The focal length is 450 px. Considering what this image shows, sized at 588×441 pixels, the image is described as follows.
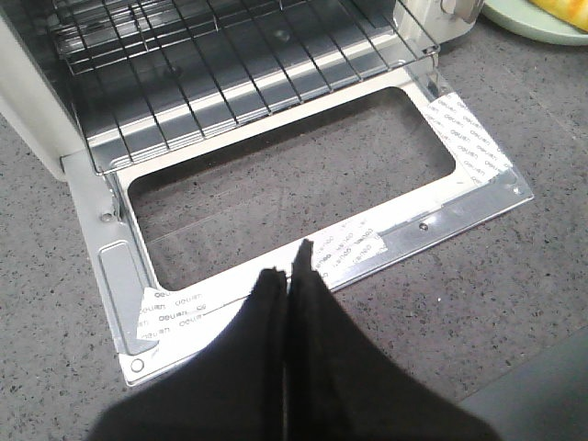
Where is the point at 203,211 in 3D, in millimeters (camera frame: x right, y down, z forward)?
(-69, 9, 339)

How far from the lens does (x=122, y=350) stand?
0.25 m

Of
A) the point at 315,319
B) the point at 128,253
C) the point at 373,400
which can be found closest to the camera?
the point at 373,400

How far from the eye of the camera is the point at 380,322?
0.30 m

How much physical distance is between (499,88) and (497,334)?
0.724ft

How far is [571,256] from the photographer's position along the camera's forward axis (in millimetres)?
326

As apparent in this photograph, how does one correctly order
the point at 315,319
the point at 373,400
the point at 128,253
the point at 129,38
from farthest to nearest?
the point at 129,38 > the point at 128,253 > the point at 315,319 > the point at 373,400

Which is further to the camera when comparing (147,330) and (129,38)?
(129,38)

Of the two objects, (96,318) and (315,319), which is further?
(96,318)

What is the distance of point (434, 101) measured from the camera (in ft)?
1.13

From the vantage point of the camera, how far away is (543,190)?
1.155ft

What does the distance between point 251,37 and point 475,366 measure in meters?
0.29

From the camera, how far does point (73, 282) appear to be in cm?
31.1

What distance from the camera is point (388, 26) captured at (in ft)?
1.22

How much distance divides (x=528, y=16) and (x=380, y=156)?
0.23 metres

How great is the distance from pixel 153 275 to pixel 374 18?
272 millimetres

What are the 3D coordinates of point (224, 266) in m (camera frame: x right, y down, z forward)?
(-0.050, 0.047, 0.318)

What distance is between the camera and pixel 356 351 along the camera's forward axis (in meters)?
0.08

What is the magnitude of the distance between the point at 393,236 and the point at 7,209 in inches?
11.08

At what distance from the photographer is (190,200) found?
0.34 m

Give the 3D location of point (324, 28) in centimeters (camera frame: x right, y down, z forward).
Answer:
(2.5, -14.4, 38.1)

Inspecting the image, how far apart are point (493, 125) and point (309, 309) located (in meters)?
0.34

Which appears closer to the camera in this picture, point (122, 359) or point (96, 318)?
point (122, 359)
